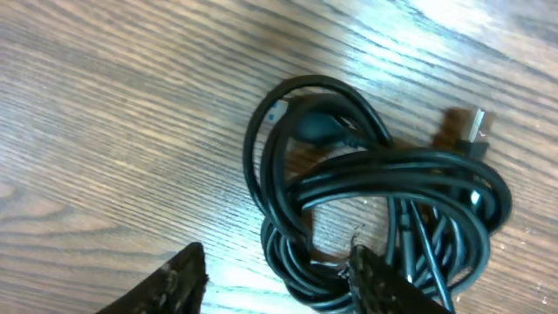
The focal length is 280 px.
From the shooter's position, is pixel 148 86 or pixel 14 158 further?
pixel 14 158

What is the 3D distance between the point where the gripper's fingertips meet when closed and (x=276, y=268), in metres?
0.054

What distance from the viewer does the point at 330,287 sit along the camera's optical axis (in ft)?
0.475

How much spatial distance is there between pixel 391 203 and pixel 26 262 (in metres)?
0.230

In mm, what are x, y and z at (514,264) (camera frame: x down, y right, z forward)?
(56, 122, 145)

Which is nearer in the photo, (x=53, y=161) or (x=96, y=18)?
(x=96, y=18)

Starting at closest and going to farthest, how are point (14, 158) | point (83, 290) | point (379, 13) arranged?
point (379, 13) < point (14, 158) < point (83, 290)

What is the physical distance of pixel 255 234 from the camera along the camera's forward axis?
6.18 inches

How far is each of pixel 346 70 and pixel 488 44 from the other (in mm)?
59

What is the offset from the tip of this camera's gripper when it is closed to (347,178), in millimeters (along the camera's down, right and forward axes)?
(-25, 29, 23)

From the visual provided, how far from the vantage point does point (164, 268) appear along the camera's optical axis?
0.073 m

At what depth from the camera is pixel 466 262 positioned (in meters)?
0.127

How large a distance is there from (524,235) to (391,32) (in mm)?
120

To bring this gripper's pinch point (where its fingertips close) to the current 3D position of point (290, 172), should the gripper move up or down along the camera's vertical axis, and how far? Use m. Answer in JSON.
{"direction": "up", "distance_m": 0.026}

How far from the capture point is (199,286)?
0.287 feet

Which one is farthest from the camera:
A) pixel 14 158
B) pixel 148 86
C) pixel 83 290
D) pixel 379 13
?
pixel 83 290

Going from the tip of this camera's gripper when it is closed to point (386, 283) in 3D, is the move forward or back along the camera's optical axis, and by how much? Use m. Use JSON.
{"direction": "back", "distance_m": 0.029}

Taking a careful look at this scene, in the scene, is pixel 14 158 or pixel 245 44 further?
pixel 14 158

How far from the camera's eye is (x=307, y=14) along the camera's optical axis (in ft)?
0.398

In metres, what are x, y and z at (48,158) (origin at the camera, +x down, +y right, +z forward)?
(0.000, -0.130, 0.158)

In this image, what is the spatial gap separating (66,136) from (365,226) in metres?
0.168

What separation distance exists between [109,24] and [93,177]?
82 mm

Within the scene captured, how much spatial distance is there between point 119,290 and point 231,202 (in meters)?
0.104

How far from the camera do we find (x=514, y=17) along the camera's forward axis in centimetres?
11.3

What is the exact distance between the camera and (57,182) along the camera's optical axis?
162 mm

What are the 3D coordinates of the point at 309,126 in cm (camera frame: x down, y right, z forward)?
(-1.4, 1.4, 12.8)

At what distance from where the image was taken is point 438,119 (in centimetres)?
12.8
